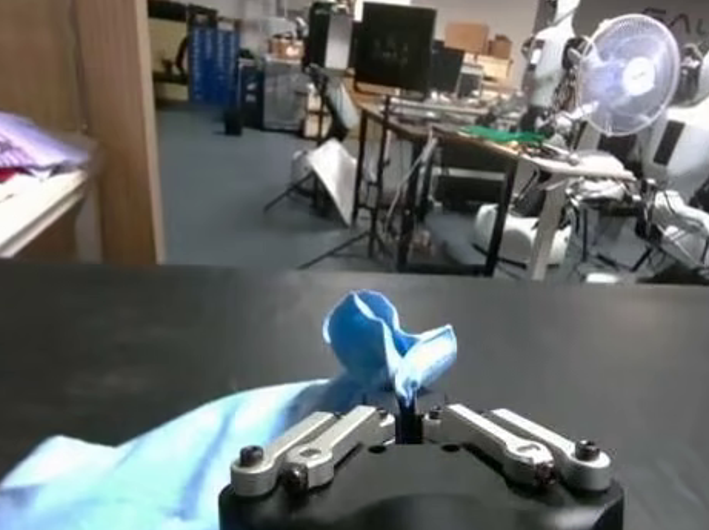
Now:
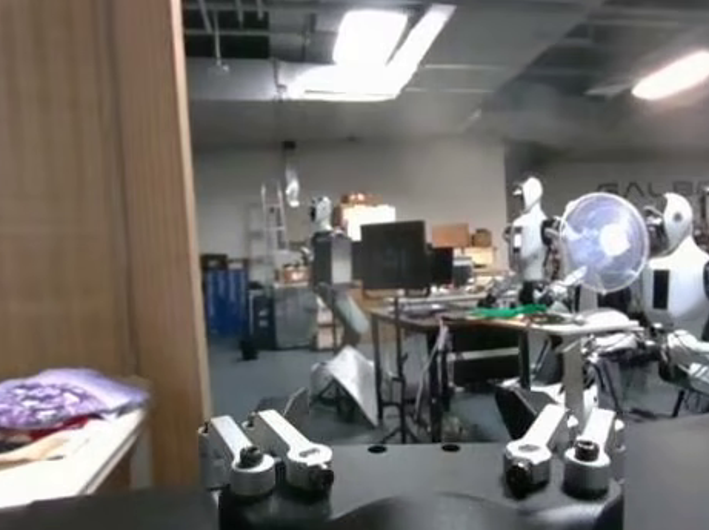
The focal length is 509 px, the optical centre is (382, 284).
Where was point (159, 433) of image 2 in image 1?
[107, 201]
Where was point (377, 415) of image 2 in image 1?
[351, 215]
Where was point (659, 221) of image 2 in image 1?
[695, 65]
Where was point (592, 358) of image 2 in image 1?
[575, 201]
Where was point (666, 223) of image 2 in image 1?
[703, 68]
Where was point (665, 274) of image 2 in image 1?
[679, 127]
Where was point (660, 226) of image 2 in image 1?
[695, 71]
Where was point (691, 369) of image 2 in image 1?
[667, 231]
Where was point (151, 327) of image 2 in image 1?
[98, 80]
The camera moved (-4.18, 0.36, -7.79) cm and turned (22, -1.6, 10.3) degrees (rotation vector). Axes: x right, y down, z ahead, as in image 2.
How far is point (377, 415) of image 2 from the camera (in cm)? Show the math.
Match in image 1: (351, 215)
Lens distortion: small
Corrected for the turn = (351, 215) rotated by (-22, 1.6, -10.3) degrees = (371, 418)
Disparity in x = 371 - 377 = -6 px, too small to triangulate
Estimated depth ≈ 327.4 cm
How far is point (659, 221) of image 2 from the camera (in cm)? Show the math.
Match in image 1: (695, 65)
Lens distortion: small
Corrected for the turn = (695, 65) rotated by (-22, 1.6, -10.3) degrees = (658, 222)
Disparity in x = 658 - 659 = -1 px, too small to triangulate
Estimated depth ≈ 201.9 cm
